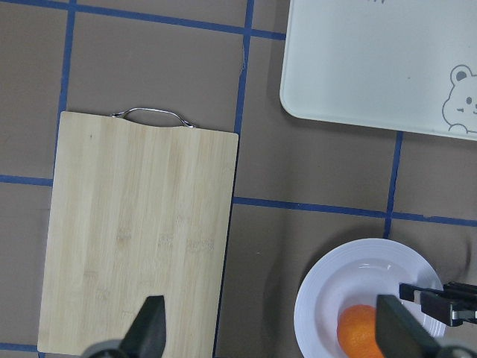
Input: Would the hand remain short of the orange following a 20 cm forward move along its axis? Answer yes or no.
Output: yes
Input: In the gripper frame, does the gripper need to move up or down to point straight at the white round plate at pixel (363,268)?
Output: down
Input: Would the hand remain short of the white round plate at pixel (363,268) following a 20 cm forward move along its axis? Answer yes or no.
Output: yes
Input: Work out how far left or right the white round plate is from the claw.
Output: right: 16 cm
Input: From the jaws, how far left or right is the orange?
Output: right: 15 cm
